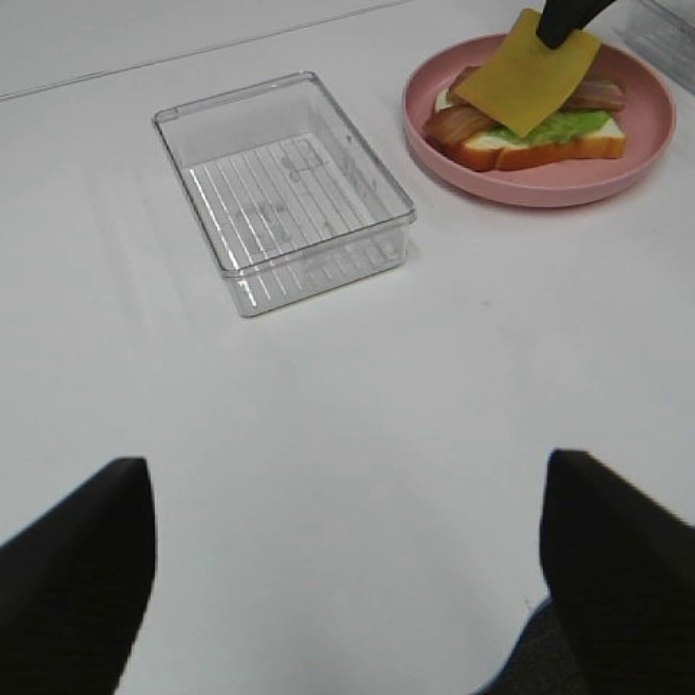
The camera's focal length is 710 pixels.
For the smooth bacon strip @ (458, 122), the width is 0.045m.
